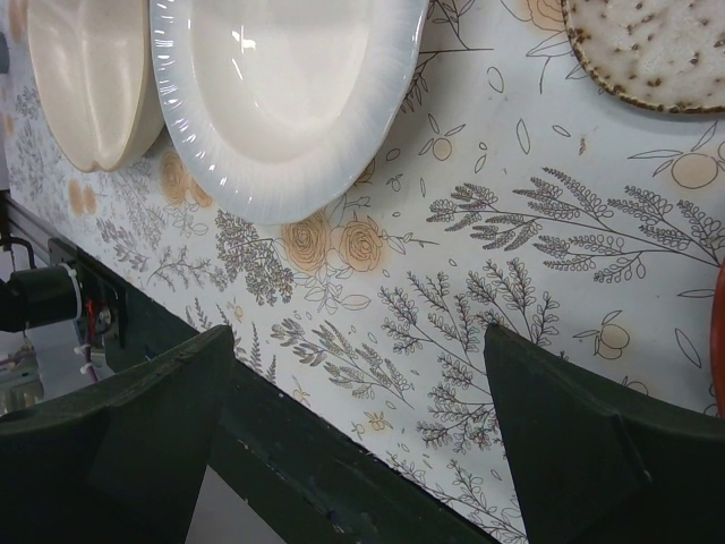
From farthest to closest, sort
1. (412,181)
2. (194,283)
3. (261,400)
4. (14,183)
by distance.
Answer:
(14,183) > (194,283) > (261,400) > (412,181)

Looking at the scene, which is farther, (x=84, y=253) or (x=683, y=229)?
(x=84, y=253)

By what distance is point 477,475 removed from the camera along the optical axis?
208 millimetres

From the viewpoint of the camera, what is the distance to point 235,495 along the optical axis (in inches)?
14.44

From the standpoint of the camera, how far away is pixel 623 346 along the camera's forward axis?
0.157m

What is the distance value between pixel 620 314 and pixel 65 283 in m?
0.518

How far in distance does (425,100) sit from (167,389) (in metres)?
0.153

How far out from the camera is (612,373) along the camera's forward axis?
0.530ft

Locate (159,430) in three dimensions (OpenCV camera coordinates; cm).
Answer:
(-4.3, 3.2, 9.4)

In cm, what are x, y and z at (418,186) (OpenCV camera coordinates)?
(2.5, -4.1, 19.9)

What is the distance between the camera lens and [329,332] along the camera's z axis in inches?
10.02

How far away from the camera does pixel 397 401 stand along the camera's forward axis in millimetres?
231

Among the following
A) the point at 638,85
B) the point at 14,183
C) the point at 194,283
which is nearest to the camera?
the point at 638,85

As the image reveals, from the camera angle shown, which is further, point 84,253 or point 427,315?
point 84,253

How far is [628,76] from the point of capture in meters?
0.134

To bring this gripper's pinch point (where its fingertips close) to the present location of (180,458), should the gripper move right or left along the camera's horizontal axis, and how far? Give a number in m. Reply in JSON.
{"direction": "left", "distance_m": 0.042}

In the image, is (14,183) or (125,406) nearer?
(125,406)

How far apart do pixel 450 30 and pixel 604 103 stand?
0.068 metres

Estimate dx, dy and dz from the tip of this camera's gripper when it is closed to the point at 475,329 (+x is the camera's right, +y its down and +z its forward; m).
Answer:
(0.050, 0.004, 0.045)

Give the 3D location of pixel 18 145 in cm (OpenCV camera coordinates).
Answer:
(-44.7, -17.1, 57.2)

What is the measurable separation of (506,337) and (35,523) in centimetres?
11.1

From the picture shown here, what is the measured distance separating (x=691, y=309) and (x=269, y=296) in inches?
8.62

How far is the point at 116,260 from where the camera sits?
43.2 cm

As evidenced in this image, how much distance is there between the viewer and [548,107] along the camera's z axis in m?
0.159

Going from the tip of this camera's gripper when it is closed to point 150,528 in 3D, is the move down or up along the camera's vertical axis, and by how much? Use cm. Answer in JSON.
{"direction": "down", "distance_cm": 3.2}

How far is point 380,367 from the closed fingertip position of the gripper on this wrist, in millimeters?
90

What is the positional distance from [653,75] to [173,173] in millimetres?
306
